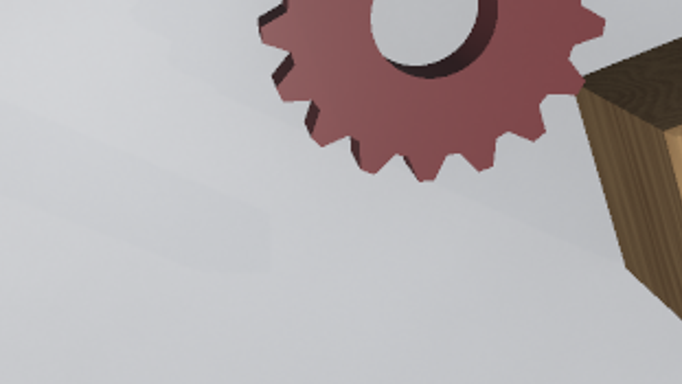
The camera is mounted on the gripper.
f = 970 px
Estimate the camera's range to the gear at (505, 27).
roughly 13.6 cm
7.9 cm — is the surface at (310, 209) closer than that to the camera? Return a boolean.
false
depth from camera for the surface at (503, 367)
roughly 16.4 cm
